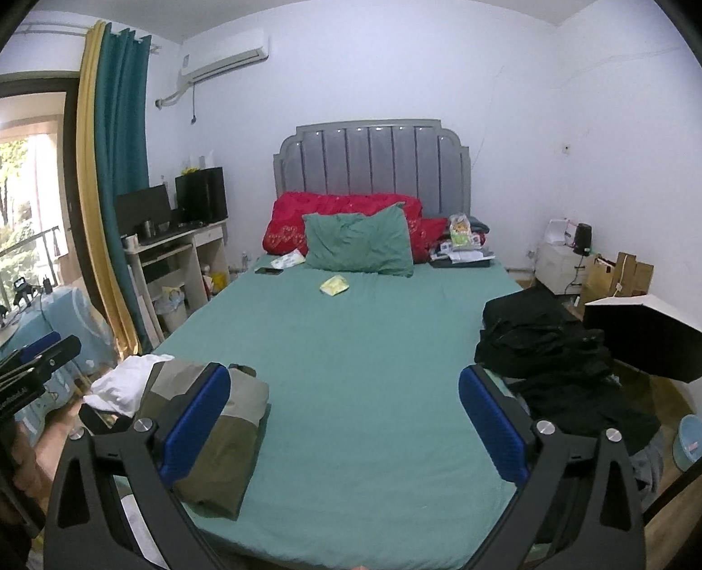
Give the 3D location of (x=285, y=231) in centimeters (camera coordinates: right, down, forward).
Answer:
(-39.5, -33.0, 164.2)

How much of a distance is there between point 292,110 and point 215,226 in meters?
1.049

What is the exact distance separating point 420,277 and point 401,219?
0.299 m

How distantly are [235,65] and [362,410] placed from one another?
247.1 centimetres

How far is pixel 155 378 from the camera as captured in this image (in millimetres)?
491

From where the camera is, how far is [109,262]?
119.1 centimetres

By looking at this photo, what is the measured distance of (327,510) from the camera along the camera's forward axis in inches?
14.09

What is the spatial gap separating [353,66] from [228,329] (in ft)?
6.284

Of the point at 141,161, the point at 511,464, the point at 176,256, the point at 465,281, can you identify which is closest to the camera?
the point at 511,464

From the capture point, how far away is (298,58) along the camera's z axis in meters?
1.556

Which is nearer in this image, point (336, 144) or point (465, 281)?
point (465, 281)

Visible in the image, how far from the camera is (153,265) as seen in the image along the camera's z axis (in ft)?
5.588

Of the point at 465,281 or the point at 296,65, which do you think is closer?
the point at 465,281

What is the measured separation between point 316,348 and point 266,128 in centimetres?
176.3

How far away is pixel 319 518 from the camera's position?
0.342m

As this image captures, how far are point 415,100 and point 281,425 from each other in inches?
80.10

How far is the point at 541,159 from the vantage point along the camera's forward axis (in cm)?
164.8

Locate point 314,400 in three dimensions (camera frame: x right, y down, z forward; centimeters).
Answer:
(-8.6, 27.6, 62.2)

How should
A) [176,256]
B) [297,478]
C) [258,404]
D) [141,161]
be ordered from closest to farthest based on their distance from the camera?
[297,478], [258,404], [141,161], [176,256]

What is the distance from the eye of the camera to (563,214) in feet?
5.836

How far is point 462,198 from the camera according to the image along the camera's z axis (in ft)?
5.998

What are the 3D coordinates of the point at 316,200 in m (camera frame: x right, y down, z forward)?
(-0.224, -0.548, 1.743)

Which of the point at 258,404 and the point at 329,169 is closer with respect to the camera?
the point at 258,404
